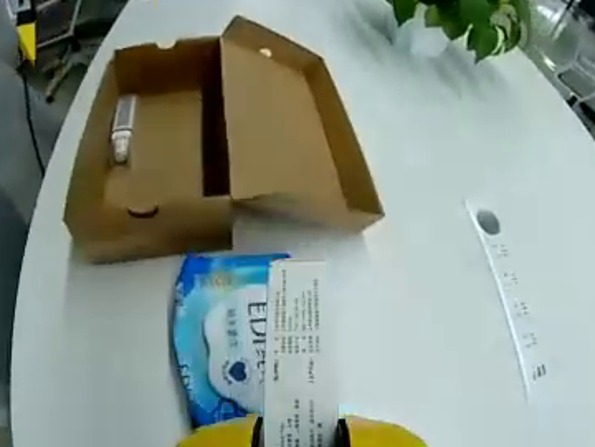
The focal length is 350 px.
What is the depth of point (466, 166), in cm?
47.5
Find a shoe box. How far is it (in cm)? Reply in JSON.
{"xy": [209, 138], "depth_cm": 41.8}
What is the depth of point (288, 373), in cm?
12.4
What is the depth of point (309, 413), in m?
0.116
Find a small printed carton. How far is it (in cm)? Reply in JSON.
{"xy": [299, 394], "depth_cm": 12.0}
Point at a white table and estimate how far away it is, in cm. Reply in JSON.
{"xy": [432, 272], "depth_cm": 38.1}
